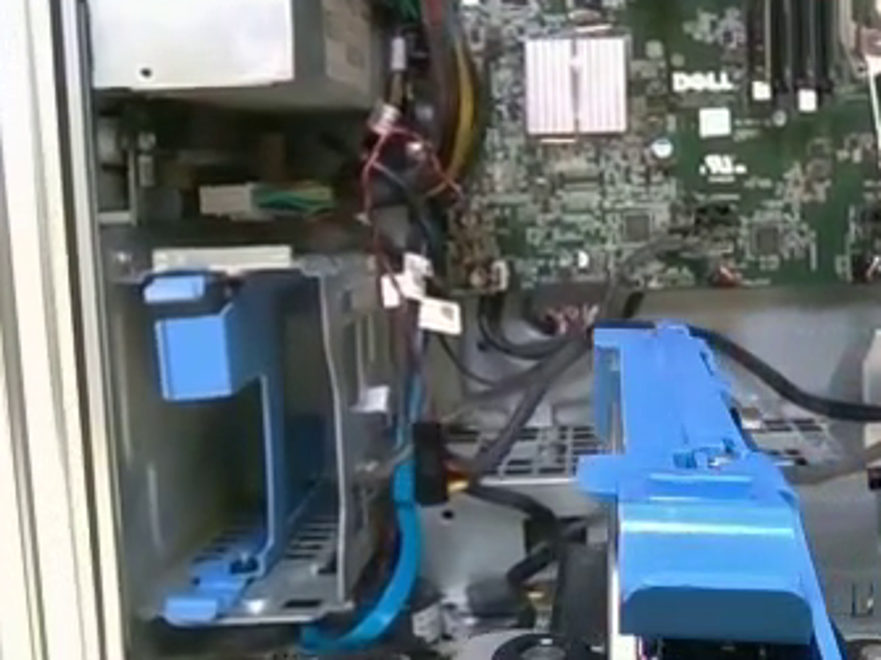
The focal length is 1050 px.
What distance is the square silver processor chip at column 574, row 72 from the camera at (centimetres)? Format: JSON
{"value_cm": 46.7}
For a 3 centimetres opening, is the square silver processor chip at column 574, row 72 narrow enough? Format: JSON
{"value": false}
